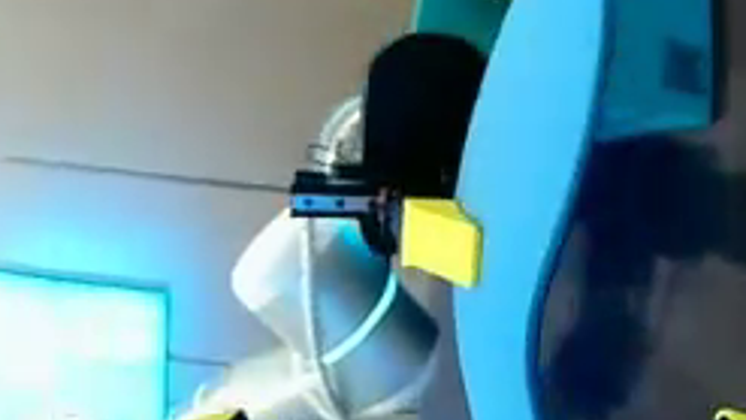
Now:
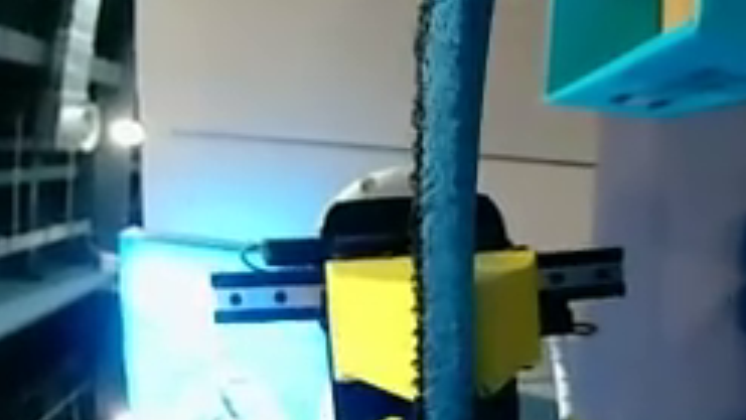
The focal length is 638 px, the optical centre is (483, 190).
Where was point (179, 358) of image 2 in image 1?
[13, 392]
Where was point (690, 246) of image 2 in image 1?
hidden
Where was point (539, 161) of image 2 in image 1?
hidden
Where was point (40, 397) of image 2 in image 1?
out of view
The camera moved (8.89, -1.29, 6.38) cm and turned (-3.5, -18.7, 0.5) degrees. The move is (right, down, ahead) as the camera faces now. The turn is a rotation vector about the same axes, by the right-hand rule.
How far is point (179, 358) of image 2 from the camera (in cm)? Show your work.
Match in image 1: (13, 392)
Lens distortion: too large to triangulate
Depth by eye ≈ 164.5 cm
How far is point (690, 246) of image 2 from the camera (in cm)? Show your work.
Match in image 1: hidden, so can't triangulate
Depth by eye ≈ 61.8 cm
